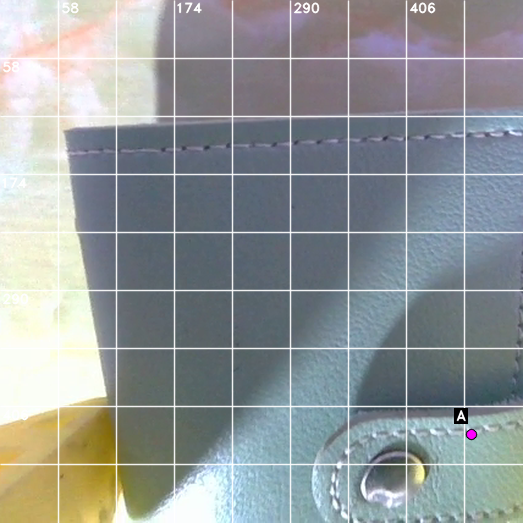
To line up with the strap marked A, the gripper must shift right.
